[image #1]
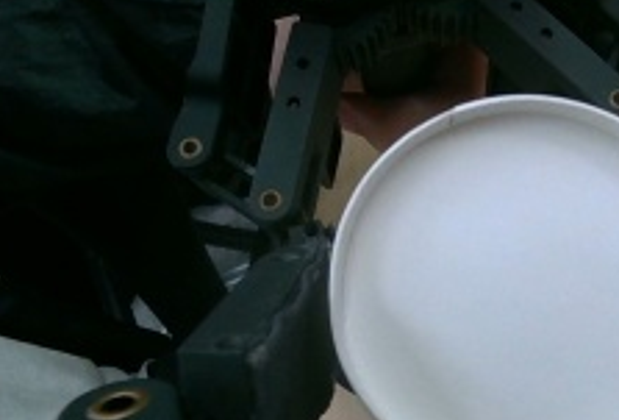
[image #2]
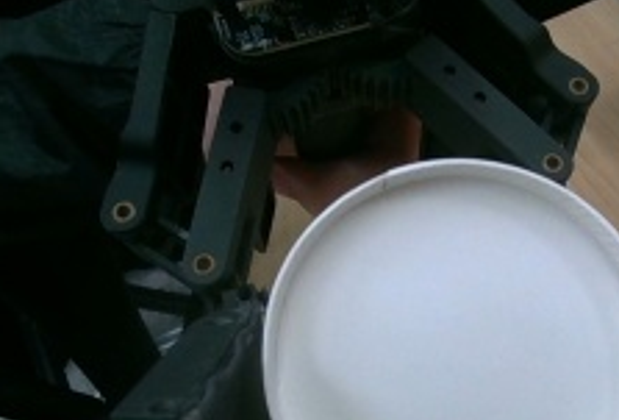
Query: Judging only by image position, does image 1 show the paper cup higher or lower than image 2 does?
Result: higher
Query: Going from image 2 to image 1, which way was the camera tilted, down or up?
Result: down
